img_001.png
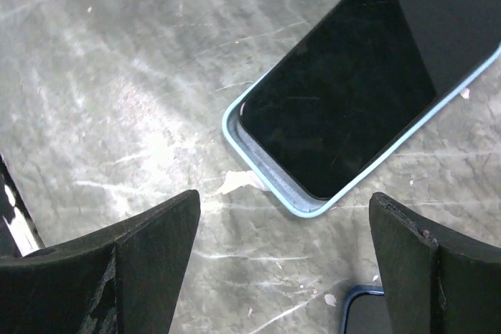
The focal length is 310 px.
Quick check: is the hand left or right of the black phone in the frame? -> Left.
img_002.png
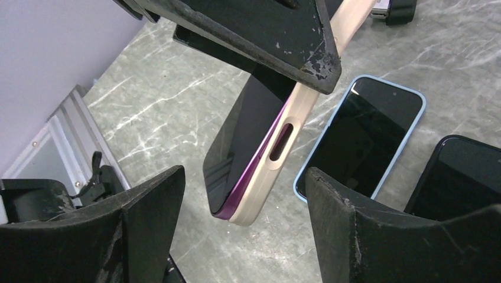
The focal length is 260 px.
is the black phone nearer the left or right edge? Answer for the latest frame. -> Right.
